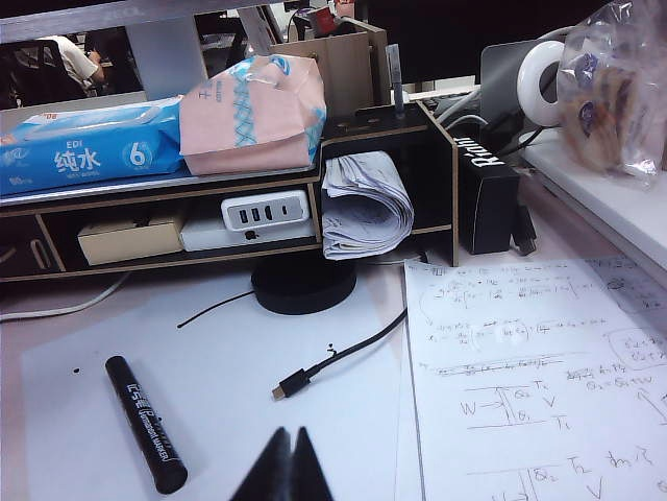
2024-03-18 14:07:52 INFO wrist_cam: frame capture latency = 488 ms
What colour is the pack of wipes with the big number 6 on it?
Blue and white
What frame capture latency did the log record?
The log recorded a frame capture latency of 488 ms.
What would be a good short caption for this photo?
A cluttered desk with handwritten notes
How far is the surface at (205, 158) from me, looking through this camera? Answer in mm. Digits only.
389
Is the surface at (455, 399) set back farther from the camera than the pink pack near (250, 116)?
Nope.
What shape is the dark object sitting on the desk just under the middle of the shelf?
It is round and flat, like a thick disc.
